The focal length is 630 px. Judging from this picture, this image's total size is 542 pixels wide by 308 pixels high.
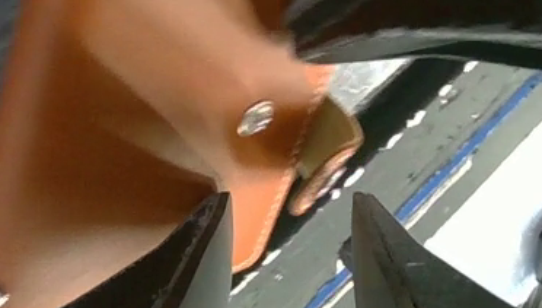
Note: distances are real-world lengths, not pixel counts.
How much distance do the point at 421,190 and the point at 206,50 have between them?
18.4cm

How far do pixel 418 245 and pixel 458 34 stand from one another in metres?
0.041

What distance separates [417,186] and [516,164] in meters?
0.115

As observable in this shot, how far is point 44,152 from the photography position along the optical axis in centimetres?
11.4

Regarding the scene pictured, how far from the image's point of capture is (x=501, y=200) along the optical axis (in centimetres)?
39.0

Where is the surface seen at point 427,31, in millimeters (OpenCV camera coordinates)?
(22, -17, 86)

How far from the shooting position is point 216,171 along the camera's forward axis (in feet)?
0.486

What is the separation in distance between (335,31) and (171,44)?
3.1 cm

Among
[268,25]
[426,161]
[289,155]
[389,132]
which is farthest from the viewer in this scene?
[426,161]

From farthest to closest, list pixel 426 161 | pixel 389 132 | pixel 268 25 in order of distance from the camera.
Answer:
pixel 426 161
pixel 389 132
pixel 268 25

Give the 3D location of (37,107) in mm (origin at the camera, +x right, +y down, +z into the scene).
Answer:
(-39, -8, 108)

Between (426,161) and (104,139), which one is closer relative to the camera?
(104,139)

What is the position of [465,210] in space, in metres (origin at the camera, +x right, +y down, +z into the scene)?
(0.108, 0.031, 0.348)

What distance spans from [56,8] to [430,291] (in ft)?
0.233

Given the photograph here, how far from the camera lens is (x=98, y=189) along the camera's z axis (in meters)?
0.127

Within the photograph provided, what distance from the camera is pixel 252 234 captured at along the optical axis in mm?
176

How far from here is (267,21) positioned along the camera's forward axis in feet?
0.423

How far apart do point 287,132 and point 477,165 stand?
0.587 feet

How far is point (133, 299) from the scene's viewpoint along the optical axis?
8.4 centimetres

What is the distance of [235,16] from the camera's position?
0.123 meters

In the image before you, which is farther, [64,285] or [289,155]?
[289,155]

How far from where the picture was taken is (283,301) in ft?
0.837

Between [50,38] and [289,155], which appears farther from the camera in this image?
[289,155]
